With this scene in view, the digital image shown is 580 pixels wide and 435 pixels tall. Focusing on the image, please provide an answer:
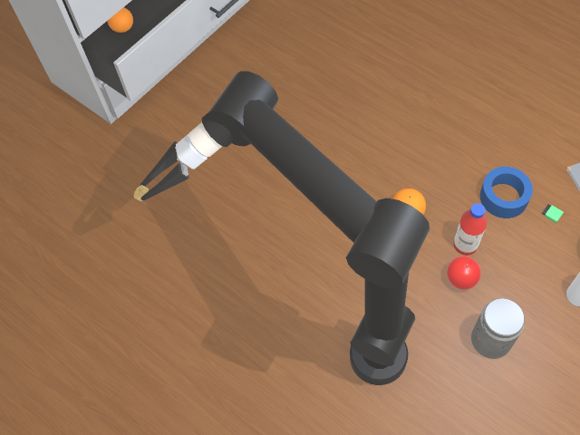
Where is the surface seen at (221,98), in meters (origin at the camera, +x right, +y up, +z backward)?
(-0.122, 0.214, -1.328)

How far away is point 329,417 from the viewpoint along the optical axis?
4.980 feet

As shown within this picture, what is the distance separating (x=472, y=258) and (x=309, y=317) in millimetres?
384

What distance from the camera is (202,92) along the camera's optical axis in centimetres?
194.0

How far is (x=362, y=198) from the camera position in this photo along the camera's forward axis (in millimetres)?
1133

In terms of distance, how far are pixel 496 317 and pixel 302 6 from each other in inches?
42.23

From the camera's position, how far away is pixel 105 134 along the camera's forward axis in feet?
6.200

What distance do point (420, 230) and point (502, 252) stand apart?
0.658 m

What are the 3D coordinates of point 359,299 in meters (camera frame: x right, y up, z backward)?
(0.155, -0.183, -1.639)

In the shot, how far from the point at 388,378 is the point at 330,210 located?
20.43 inches

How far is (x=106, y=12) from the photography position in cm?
164.7

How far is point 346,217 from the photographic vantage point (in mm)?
1127

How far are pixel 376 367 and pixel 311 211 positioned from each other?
42.1 cm

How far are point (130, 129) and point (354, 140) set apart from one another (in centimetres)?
56.9

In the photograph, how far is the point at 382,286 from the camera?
1167 millimetres

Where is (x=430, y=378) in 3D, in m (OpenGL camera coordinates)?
(0.296, -0.340, -1.545)

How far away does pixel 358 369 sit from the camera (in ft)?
5.011

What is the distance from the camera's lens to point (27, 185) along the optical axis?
1827 millimetres
